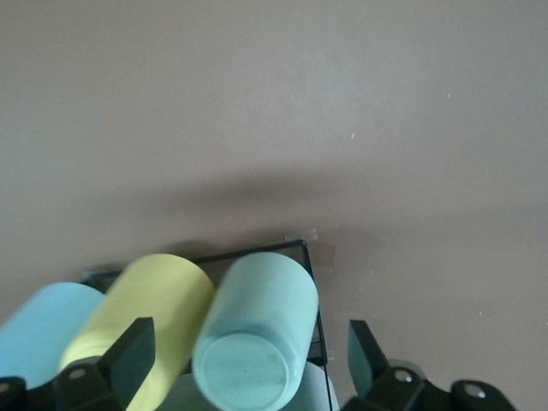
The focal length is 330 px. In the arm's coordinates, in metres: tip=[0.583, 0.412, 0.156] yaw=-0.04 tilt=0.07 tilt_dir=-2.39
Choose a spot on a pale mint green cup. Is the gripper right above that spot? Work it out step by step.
Pale mint green cup: at (252, 346)
Spot straight below the gripper: (258, 307)
Offset right in the image: about -0.002 m
Offset up in the image: about -0.015 m
Image right, in the arm's axes = (cos(yaw), sin(yaw)) = (cos(-0.04), sin(-0.04)) = (0.999, -0.040)
Image up, in the arm's axes = (-sin(yaw), cos(yaw)) = (0.040, 0.999)
Move = offset right * image right + offset up * image up = -0.002 * (0.999, -0.040) + (-0.015) * (0.040, 0.999) = (-0.003, -0.015) m
New position = tip + move = (0.583, 0.412) + (-0.003, -0.015) = (0.580, 0.397) m
Distance to move = sqrt((-0.003)^2 + (-0.015)^2) = 0.015 m
Lined up (within 0.02 m)? 0.015 < 0.02, so yes
